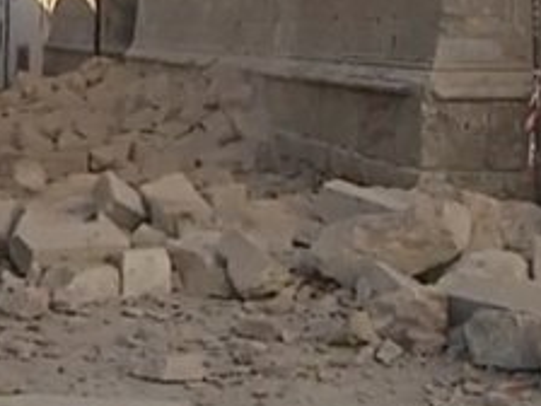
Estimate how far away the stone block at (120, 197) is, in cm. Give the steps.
Opposite edges: (95, 182), (146, 221)
True size ≈ 31.3 cm
Apparent size = sqrt((146 - 95)^2 + (221 - 182)^2) = 64 px
Focal length ≈ 1480 px
Distance = focal length * true size / apparent size = 1480 * 31.3 / 64 = 723.8 cm
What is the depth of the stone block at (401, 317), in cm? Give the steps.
Opposite edges: (367, 310), (446, 310)
True size ≈ 28.9 cm
Apparent size = 446 - 367 = 79 px
Distance = focal length * true size / apparent size = 1480 * 28.9 / 79 = 541.4 cm
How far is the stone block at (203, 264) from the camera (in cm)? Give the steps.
Opposite edges: (191, 230), (206, 297)
True size ≈ 28.8 cm
Apparent size = sqrt((206 - 191)^2 + (297 - 230)^2) = 69 px
Distance = focal length * true size / apparent size = 1480 * 28.8 / 69 = 617.7 cm
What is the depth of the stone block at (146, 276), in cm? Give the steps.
Opposite edges: (119, 272), (173, 272)
True size ≈ 22.4 cm
Apparent size = 173 - 119 = 54 px
Distance = focal length * true size / apparent size = 1480 * 22.4 / 54 = 613.9 cm
